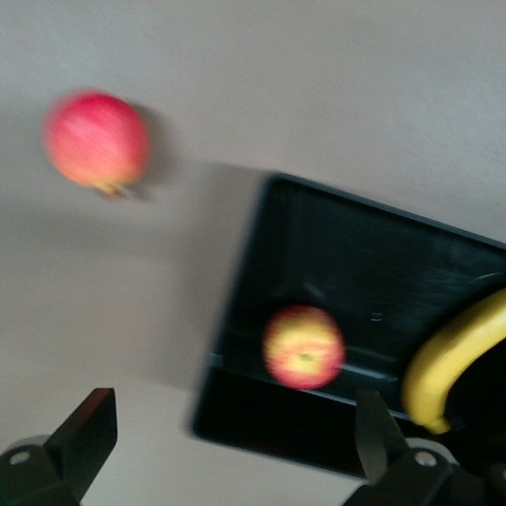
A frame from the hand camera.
Measure the sideways offset of the apple at (304, 345) from the jaws. A rough figure will do. Answer in a sentence. That's 48mm to the right.
how far do I still have to push forward to be even with the apple at (304, 345)
A rough figure will do. Tell me briefly. Still 199mm.
Which way should the end effector shift to line up with the banana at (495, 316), left or right? Tell me briefly. Confirmed: right.
What is the remaining forward travel for the fingers to reach the banana? A rough figure will do. Tell me briefly. Roughly 222mm ahead of the tips.
